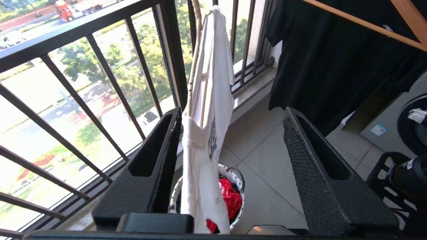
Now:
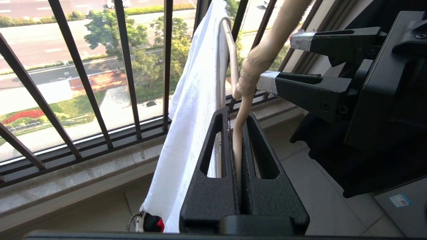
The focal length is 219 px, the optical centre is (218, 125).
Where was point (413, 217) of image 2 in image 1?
[392, 140]
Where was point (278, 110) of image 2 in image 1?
[256, 89]
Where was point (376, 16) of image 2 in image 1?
[285, 10]
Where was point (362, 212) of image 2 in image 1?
[352, 149]
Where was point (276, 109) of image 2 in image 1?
[254, 89]
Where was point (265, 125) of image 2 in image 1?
[249, 105]
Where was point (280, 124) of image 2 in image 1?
[261, 100]
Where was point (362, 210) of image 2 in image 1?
[352, 148]
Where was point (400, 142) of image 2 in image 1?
[337, 91]
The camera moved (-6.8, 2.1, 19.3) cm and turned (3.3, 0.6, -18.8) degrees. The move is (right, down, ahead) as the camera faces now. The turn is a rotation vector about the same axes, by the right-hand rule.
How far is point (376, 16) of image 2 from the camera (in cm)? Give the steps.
Same point in image 1: (285, 10)
Lens distortion: small
Without the rotation = (285, 10) rotated by (-3.3, -0.6, 18.8) degrees = (311, 52)
Shift in x = 311 − 376 = -65 px
Pixels from centre = 311 − 218 = 93 px
Depth = (focal length × move right − pixels from centre × move ahead) / shift = (219 × (-6.8) − 93 × 19.3) / (-65) = (-1489.2 − 1794.9) / (-65) = -3284.1 / (-65) = 50.5 cm
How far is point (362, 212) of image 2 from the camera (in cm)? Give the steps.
Same point in image 1: (352, 149)
Lens distortion: small
Without the rotation = (352, 149) rotated by (-3.3, -0.6, 18.8) degrees = (334, 203)
Shift in x = 334 − 362 = -28 px
Pixels from centre = 334 − 218 = 116 px
Depth = (focal length × move right − pixels from centre × move ahead) / shift = (219 × (-6.8) − 116 × 19.3) / (-28) = (-1489.2 − 2238.8) / (-28) = -3728 / (-28) = 133.1 cm
